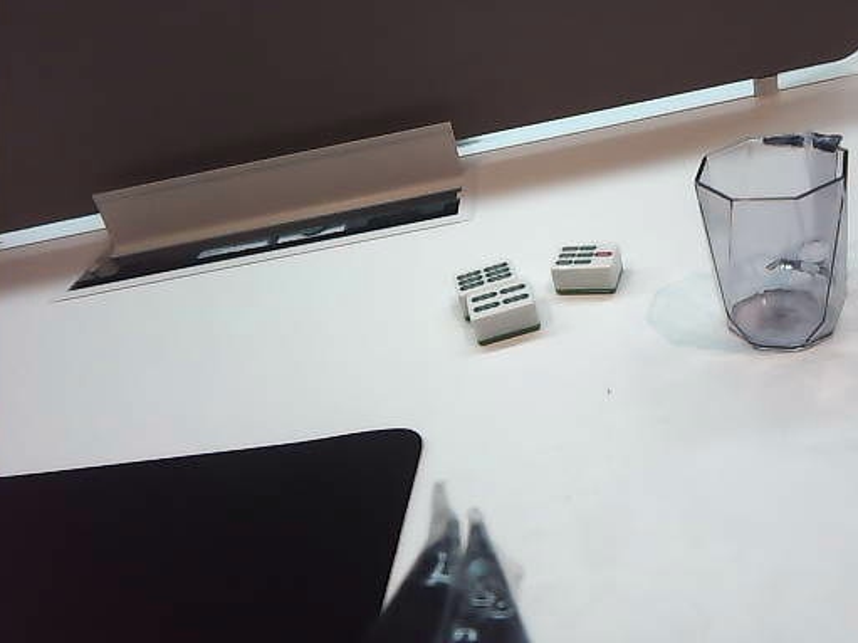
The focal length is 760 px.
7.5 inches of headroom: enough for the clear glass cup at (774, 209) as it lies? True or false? true
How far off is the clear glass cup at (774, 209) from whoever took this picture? It's about 15.2 inches away.
